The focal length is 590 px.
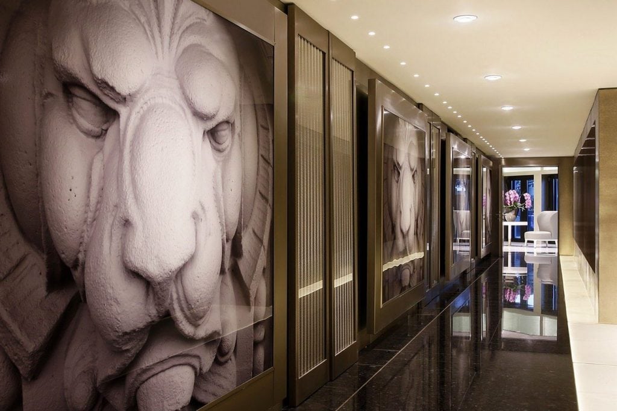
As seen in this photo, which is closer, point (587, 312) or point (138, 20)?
point (138, 20)

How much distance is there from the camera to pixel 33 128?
218 cm

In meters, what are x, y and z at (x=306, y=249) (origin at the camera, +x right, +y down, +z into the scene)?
(-0.01, 0.34, 4.62)

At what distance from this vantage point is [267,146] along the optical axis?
13.3ft

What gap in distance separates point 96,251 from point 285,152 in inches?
81.6

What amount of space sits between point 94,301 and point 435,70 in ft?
17.2

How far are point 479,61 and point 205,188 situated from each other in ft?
13.5

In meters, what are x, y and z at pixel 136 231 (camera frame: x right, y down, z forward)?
(-0.78, 0.12, 2.68)

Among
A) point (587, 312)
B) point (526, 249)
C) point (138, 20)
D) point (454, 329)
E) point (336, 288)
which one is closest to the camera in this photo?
point (138, 20)

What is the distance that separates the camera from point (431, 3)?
449cm

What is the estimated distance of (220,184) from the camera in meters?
3.41

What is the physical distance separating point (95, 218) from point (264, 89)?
185 cm

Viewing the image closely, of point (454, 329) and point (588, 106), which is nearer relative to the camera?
point (454, 329)

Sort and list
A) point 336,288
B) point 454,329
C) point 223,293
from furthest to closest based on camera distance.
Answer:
point 454,329 → point 336,288 → point 223,293

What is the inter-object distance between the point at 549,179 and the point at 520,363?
21672 mm

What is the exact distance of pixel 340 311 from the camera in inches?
208

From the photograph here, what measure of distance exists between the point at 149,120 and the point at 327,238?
2.47 m

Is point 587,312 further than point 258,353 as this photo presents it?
Yes

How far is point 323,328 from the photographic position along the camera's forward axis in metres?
4.94

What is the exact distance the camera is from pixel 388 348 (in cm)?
628

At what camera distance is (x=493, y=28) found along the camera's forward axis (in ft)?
16.7

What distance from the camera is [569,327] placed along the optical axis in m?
7.46

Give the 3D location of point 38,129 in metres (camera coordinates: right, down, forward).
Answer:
(-1.01, -0.28, 2.21)
